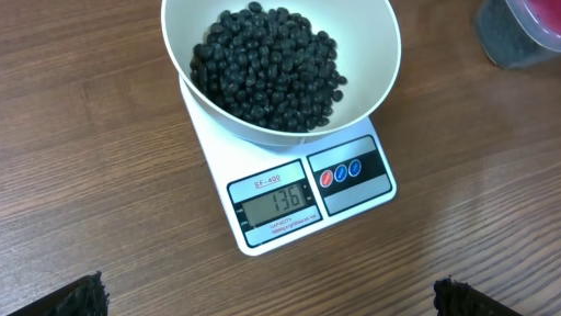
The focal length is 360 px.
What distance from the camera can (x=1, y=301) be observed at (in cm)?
24.9

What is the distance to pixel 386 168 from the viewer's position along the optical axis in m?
0.321

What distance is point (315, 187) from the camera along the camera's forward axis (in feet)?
0.993

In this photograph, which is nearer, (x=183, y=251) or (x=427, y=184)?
(x=183, y=251)

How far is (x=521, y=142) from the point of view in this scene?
0.387 m

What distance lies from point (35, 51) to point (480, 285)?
1.494ft

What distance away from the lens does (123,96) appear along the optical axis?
1.034 ft

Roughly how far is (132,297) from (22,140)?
0.156m

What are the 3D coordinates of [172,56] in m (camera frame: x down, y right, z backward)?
(-0.062, -0.066, -0.219)

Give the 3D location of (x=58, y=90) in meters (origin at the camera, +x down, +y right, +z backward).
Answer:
(-0.058, -0.191, -0.305)

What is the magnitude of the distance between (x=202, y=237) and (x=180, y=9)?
17.4cm

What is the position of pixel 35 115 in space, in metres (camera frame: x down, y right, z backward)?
(-0.035, -0.204, -0.295)

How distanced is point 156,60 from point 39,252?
0.187 metres

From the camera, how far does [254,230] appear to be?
0.283m

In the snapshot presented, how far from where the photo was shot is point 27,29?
0.317 meters

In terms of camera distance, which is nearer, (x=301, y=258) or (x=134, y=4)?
(x=301, y=258)

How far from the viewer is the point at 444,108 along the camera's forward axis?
38.0 centimetres

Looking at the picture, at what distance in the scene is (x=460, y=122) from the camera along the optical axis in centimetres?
37.9

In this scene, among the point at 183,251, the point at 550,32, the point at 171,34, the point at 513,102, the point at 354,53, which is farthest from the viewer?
the point at 513,102

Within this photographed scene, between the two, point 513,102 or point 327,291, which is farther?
point 513,102

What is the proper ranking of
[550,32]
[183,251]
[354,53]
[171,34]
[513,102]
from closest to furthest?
[171,34]
[183,251]
[354,53]
[550,32]
[513,102]
